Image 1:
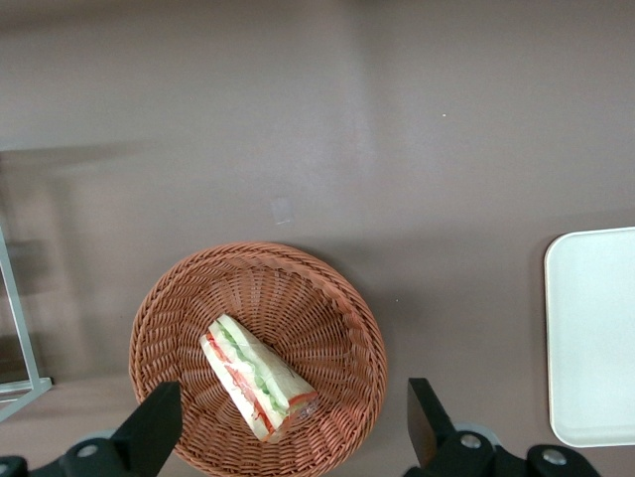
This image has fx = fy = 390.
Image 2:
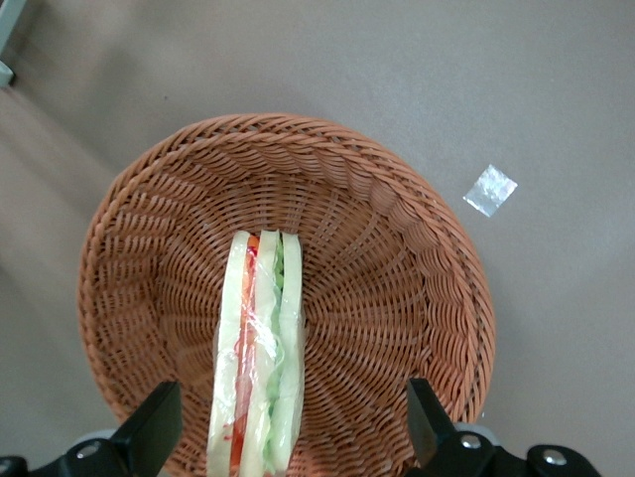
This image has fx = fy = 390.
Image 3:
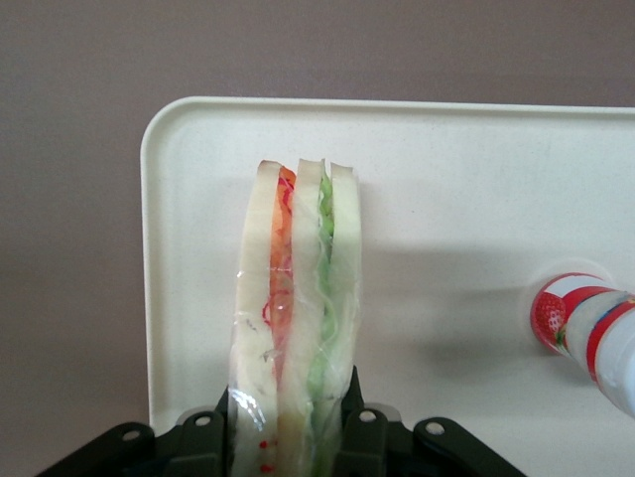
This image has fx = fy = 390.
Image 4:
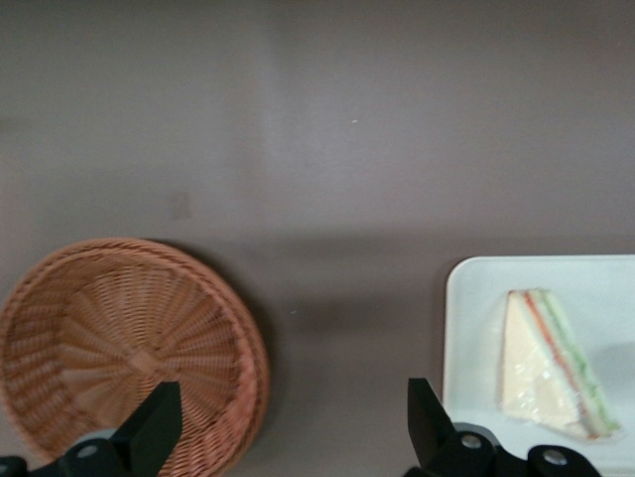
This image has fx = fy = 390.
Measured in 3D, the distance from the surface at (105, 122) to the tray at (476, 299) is 447 millimeters.
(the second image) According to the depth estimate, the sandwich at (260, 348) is 218 millimeters from the camera.
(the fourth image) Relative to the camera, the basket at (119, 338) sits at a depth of 444 millimeters.
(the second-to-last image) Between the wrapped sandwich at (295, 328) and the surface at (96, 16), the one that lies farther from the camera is the surface at (96, 16).
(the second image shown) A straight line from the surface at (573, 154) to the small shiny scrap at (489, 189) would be 56 millimeters long.
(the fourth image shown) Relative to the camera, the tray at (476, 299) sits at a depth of 421 millimeters.
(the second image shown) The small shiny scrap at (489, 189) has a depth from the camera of 266 millimeters.
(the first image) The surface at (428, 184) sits 441 millimeters from the camera.
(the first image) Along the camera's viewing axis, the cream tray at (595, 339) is 444 millimeters out.
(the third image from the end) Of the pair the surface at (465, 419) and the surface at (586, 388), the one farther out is the surface at (586, 388).
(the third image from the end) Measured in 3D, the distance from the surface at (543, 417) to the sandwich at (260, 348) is 232 millimeters.
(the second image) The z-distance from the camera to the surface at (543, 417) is 294 millimeters.
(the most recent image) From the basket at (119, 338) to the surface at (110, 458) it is 403 millimeters.
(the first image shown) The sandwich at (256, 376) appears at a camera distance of 398 millimeters.
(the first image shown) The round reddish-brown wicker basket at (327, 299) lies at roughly 449 millimeters from the camera.
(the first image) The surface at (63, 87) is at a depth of 450 millimeters.
